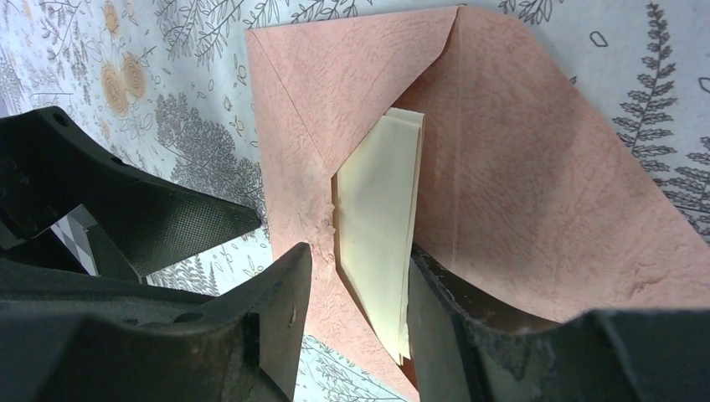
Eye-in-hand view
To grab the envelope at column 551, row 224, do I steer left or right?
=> Right, I think.
